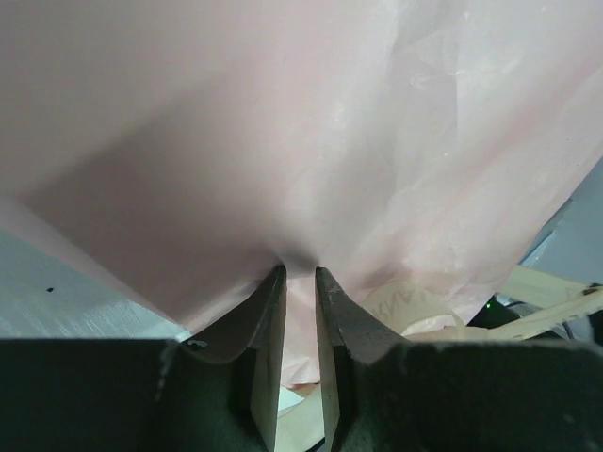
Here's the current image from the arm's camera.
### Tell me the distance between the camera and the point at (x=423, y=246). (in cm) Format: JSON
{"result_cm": 22.0}

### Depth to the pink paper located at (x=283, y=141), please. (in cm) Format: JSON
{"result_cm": 11.1}

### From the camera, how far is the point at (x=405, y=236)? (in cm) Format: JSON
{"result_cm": 19.9}

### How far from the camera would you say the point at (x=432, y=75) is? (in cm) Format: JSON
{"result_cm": 13.8}

